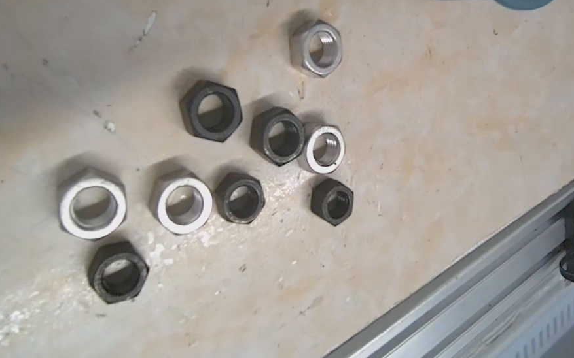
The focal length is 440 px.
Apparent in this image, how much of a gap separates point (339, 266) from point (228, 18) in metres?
0.144

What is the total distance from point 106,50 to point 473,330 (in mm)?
311

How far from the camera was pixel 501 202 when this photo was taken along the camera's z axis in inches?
12.79

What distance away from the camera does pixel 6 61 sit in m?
0.161

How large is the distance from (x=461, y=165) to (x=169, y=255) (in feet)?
0.645

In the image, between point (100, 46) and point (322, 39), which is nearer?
point (100, 46)

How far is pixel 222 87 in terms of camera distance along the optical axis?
0.618 feet

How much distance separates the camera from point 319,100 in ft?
0.747

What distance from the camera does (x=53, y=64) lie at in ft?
0.553

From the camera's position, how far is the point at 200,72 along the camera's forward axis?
0.641ft

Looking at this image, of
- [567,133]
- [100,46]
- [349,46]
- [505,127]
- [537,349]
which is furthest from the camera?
[537,349]

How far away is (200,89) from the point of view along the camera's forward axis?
0.185 metres

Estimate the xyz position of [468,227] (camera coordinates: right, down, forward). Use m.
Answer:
(0.131, 0.032, 0.311)

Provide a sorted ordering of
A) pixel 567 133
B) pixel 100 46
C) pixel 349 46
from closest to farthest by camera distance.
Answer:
1. pixel 100 46
2. pixel 349 46
3. pixel 567 133

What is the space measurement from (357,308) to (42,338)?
165 millimetres

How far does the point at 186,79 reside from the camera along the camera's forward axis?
0.635 feet

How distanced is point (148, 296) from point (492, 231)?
0.816ft

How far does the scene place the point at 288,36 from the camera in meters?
0.212

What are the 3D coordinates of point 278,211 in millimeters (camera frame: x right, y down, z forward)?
(-3, 15, 232)

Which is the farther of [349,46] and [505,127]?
[505,127]

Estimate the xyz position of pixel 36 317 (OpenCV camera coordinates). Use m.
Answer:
(-0.099, 0.051, 0.187)

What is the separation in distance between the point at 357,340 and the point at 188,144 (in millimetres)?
163
